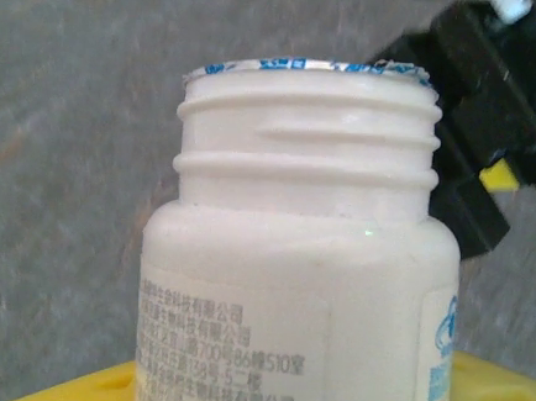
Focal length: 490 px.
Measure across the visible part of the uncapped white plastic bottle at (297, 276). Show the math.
Actual size ≈ 4.1 cm
Opposite edges: (141, 269), (457, 284)
Apparent size = √((457 − 141)² + (284 − 269)²) = 316 px
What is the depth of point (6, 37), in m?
0.343
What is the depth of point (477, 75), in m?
0.120
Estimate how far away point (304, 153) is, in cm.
5.6
